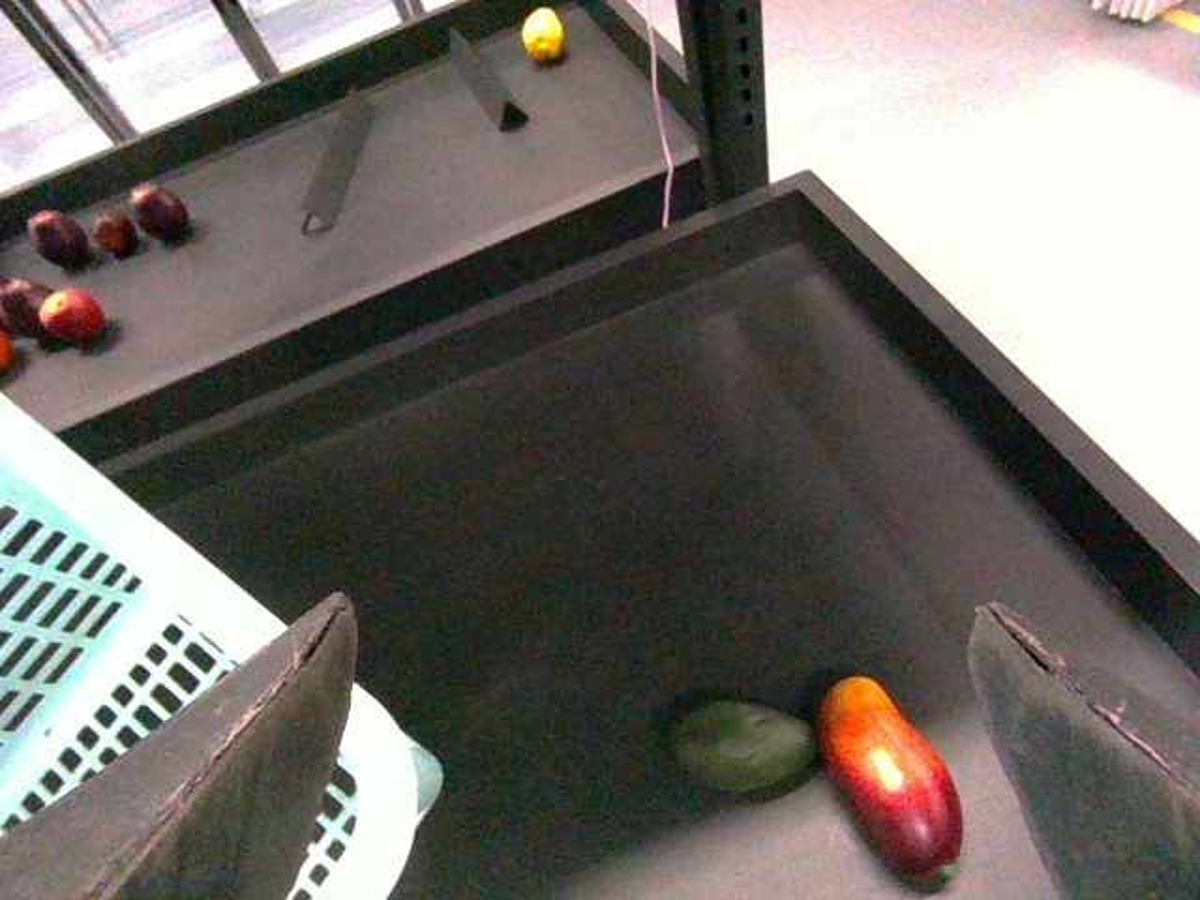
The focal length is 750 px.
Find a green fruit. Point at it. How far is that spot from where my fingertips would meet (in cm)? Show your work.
Where the fingertips would meet: at (658, 626), depth ≈ 10.0 cm
Green fruit: at (745, 745), depth ≈ 49.7 cm
Ahead = object depth - fingertip depth = 49.7 - 10.0 = 39.7 cm
Right of the fingertips ≈ 8.9 cm
Down from the fingertips ≈ 16.9 cm
Distance = sqrt(ahead^2 + right^2 + down^2) = sqrt(39.7^2 + 8.9^2 + 16.9^2) = 44.1 cm
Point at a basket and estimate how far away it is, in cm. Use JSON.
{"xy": [94, 619], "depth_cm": 41.2}
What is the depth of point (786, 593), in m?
0.606
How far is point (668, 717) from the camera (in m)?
0.565
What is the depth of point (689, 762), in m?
0.509
